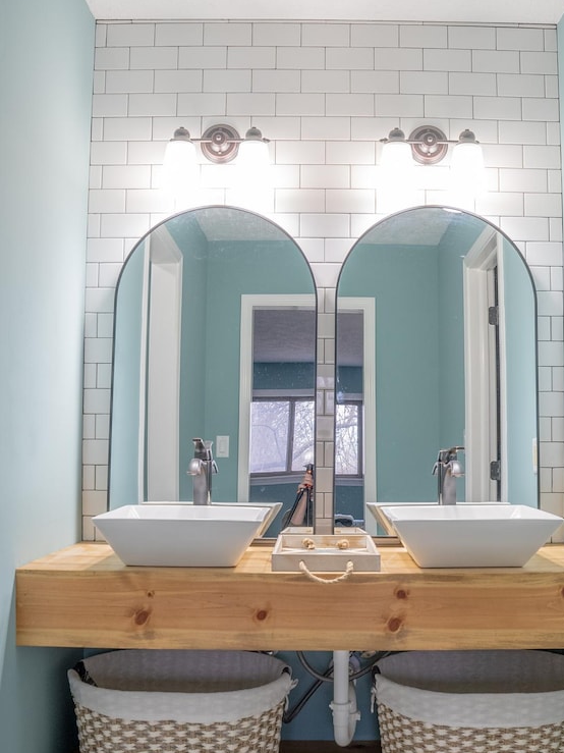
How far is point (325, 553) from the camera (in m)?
1.970
